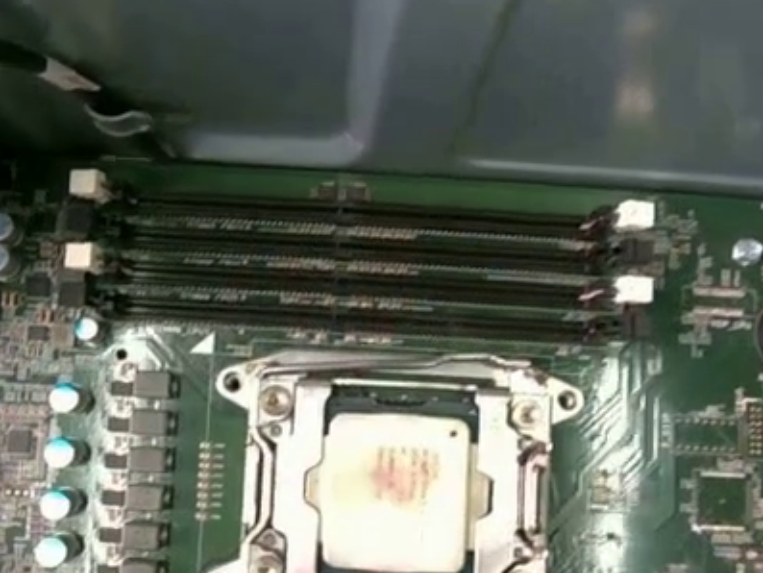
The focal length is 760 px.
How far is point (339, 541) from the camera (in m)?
0.203
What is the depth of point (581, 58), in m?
0.156
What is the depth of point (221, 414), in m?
0.213
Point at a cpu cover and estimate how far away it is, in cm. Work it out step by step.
Position in the image: (262, 487)
Edge pixels: (245, 490), (548, 497)
Apparent size = sqrt((548 - 245)^2 + (497 - 490)^2) = 303 px
Physical size: about 8.3 cm
Depth = focal length * physical size / apparent size = 760 * 8.3 / 303 = 20.8 cm
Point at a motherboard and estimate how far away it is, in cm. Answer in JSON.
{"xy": [715, 487], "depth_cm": 21.4}
